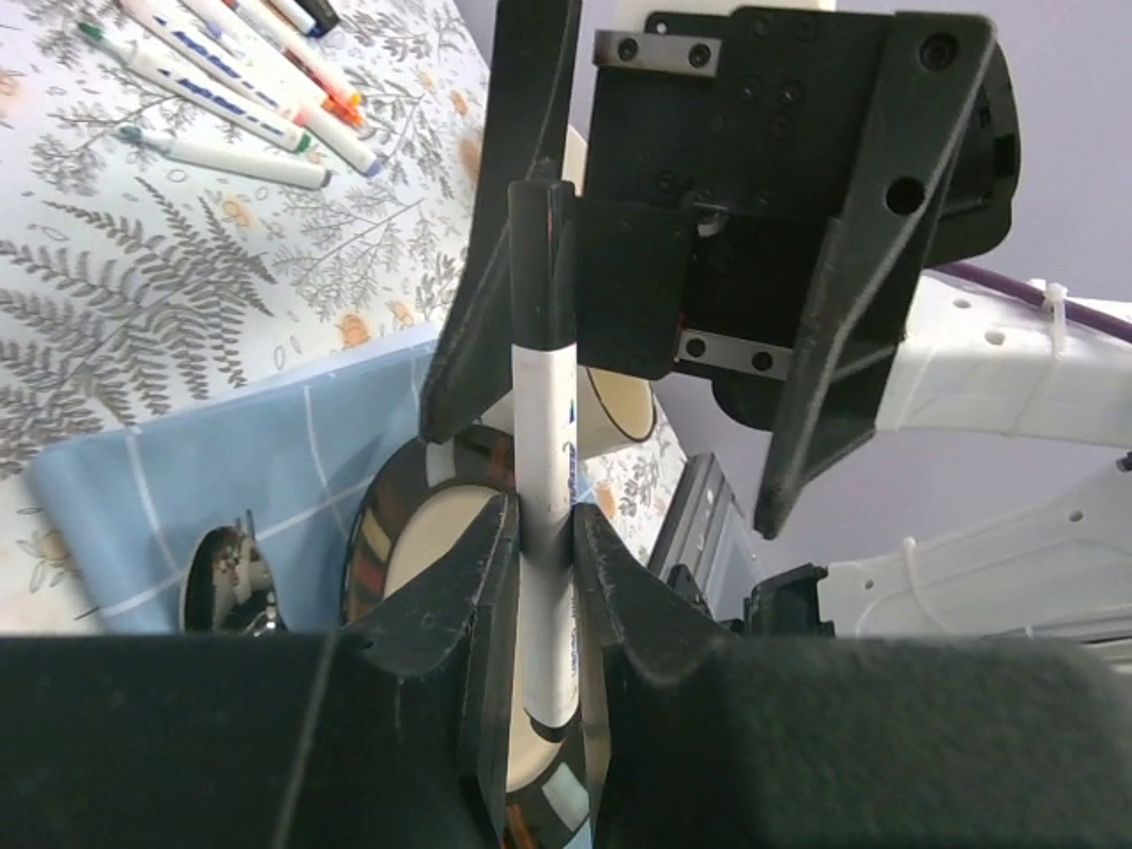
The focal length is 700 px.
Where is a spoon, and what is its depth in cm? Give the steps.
Position in the image: (230, 584)
Opposite edges: (182, 592), (269, 570)
Apparent size = √((269 − 182)² + (592 − 570)²) = 90 px
Physical size ≈ 3.3 cm
Distance = focal length × physical size / apparent size = 700 × 3.3 / 90 = 25.7 cm
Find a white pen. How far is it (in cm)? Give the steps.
Position in the image: (221, 158)
Opposite edges: (121, 136), (329, 179)
Apparent size = √((329 − 121)² + (179 − 136)²) = 212 px
Physical size ≈ 10.5 cm
Distance = focal length × physical size / apparent size = 700 × 10.5 / 212 = 34.7 cm
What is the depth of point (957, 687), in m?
0.03
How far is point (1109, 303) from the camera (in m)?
0.31
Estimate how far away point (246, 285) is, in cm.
32.5
